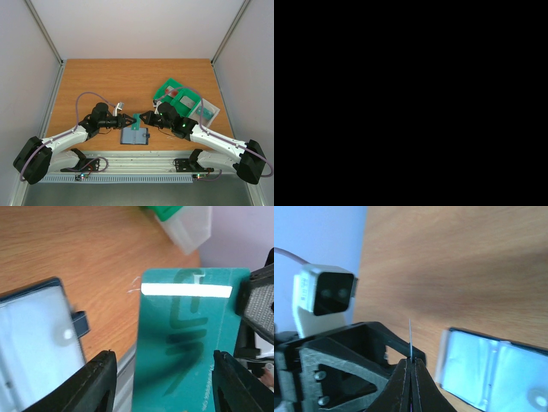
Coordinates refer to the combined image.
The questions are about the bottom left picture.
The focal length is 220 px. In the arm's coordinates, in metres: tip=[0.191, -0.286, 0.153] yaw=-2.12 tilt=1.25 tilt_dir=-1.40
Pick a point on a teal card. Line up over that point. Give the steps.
Teal card: at (191, 331)
Going straight down, the gripper lands at: (145, 361)
Error right in the picture ≈ 0.008 m
Error up in the picture ≈ 0.013 m
Picture right, in the arm's axes = (cos(yaw), sin(yaw)) = (cos(-2.12), sin(-2.12)) = (-0.522, -0.853)
Picture up, in the arm's axes = (-sin(yaw), cos(yaw)) = (0.853, -0.522)
Move = error right · picture right + error up · picture up = 0.008 · (-0.522, -0.853) + 0.013 · (0.853, -0.522) = (0.007, -0.014) m
Goal = tip + move = (0.191, -0.286) + (0.007, -0.014) = (0.198, -0.300) m
Distance to move = √(0.007² + (-0.014)²) = 0.016 m
Lined up before moving (within 0.02 m)? 0.016 < 0.02, so yes
